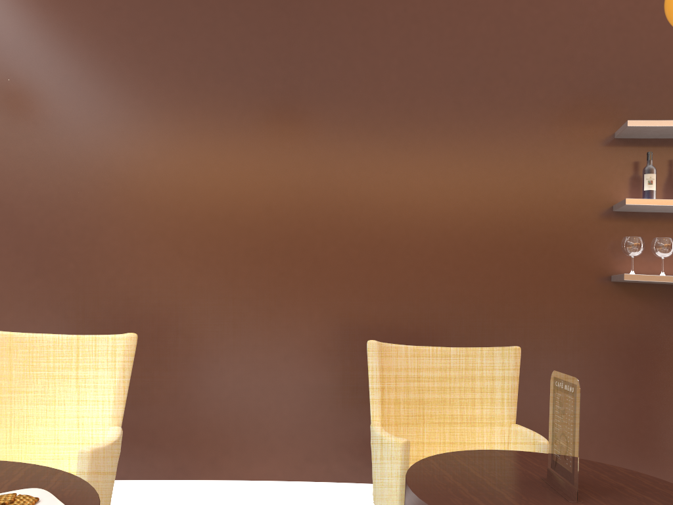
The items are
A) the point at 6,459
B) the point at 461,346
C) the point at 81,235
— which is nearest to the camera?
the point at 6,459

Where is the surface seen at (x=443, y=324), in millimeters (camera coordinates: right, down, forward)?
(650, 436, 3527)

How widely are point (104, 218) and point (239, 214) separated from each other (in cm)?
76

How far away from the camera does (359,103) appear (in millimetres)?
3599

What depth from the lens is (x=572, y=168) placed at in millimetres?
3547

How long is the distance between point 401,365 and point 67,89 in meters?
2.42

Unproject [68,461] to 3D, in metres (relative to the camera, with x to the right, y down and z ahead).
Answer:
(-1.03, 0.81, 2.25)

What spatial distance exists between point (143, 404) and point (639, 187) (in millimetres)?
3170

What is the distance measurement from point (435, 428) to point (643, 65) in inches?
99.8

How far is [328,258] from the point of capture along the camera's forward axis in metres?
3.52

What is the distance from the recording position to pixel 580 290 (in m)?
3.49

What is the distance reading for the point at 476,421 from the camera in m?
2.70

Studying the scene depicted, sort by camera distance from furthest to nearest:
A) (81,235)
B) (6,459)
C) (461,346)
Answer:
(461,346) > (81,235) > (6,459)

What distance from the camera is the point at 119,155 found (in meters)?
3.37

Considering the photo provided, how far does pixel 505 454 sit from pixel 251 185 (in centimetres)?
212

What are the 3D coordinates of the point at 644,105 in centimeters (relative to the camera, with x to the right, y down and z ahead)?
(185, -88, 351)

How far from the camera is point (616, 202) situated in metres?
3.50

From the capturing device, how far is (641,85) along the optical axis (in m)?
3.52

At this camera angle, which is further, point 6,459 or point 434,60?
point 434,60

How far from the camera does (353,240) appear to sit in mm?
3541

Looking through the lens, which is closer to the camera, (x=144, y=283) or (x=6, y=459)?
(x=6, y=459)

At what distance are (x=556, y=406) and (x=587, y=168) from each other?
7.21 ft

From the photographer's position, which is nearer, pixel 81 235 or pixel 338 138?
pixel 81 235
